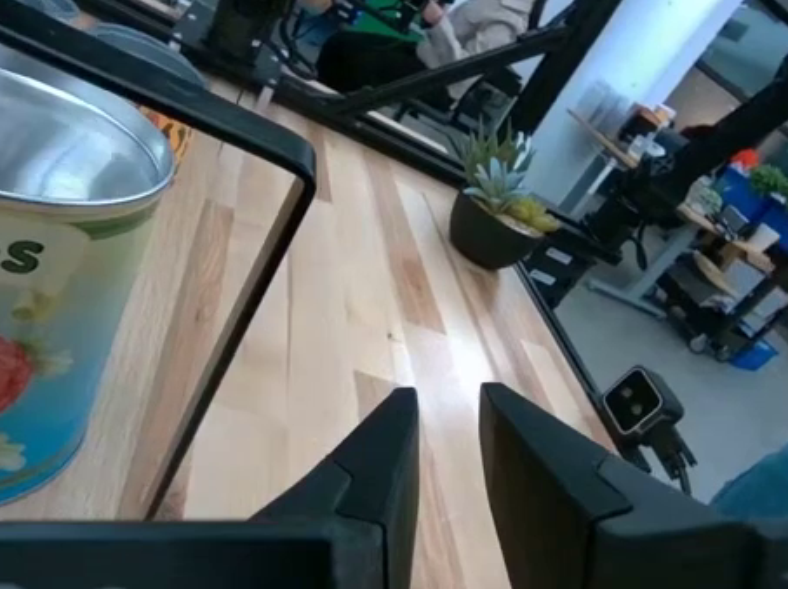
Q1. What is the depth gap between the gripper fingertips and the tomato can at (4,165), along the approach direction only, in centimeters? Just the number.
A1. 1.7

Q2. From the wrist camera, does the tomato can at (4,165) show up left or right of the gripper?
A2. left

